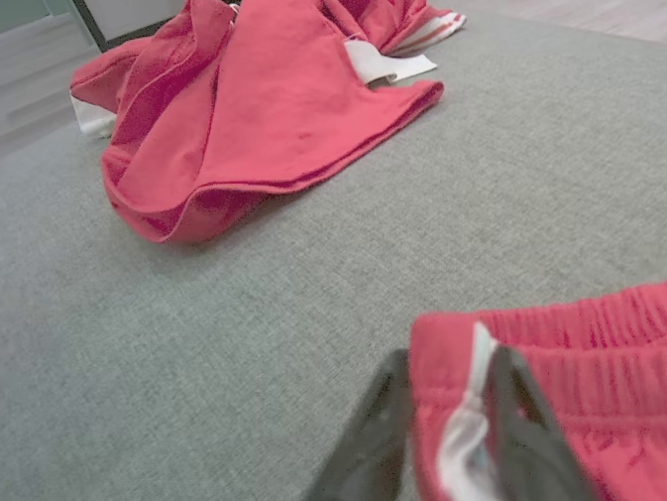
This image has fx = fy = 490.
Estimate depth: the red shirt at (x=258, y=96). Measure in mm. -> approx. 282 millimeters
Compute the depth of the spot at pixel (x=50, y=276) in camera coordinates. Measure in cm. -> approx. 27.3 centimeters
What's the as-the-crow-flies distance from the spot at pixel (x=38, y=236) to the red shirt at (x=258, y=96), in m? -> approx. 0.145 meters
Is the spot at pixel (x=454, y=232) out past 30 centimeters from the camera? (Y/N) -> N
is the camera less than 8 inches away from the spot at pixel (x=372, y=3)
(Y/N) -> N
